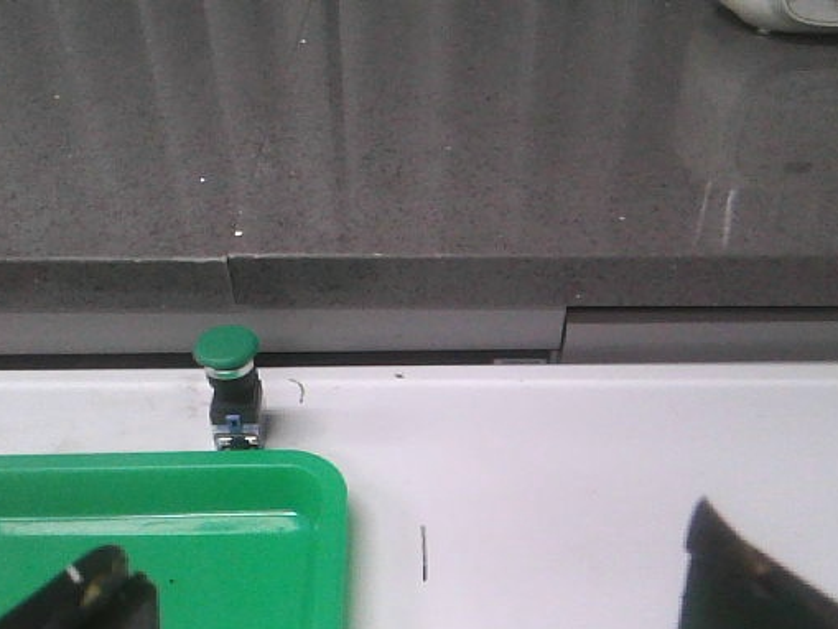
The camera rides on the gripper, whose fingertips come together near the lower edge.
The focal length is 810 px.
Q1. Would the hand remain short of the green button seen at (228, 346) following a 600 millimetres forward move along its axis?
A1. no

Q2. Check: the green button seen at (228, 346) lies to the left of the end effector?
A2. yes

